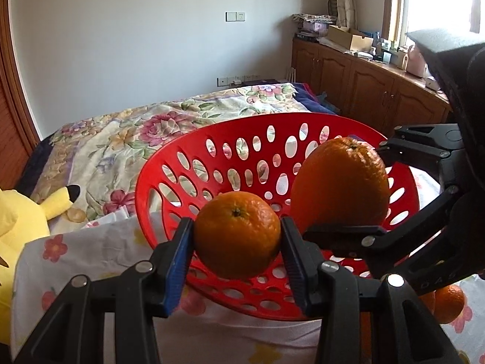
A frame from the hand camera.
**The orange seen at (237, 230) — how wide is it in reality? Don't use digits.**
forty-one millimetres

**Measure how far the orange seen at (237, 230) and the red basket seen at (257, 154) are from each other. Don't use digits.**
one hundred ninety-one millimetres

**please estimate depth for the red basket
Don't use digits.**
two hundred eighty-one millimetres

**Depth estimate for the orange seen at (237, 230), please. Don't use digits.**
ninety-six millimetres

